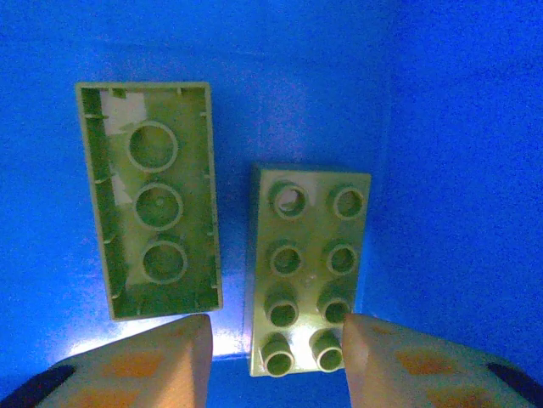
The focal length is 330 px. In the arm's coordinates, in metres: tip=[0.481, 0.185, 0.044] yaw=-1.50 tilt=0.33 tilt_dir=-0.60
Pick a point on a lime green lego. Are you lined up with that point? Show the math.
Lime green lego: at (148, 131)
Spot straight below the gripper: (274, 322)
Error right in the picture ≈ -0.032 m
Error up in the picture ≈ 0.055 m
Picture right, in the arm's axes = (cos(yaw), sin(yaw)) = (cos(-1.50), sin(-1.50)) = (0.071, -0.997)
Picture up, in the arm's axes = (-sin(yaw), cos(yaw)) = (0.997, 0.071)
Move = error right × picture right + error up × picture up = -0.032 × (0.071, -0.997) + 0.055 × (0.997, 0.071) = (0.053, 0.036) m
New position = tip + move = (0.481, 0.185) + (0.053, 0.036) = (0.534, 0.221) m
Length of the move = √(0.053² + 0.036²) = 0.064 m
Lined up (within 0.02 m)? 0.064 ≥ 0.02, so no
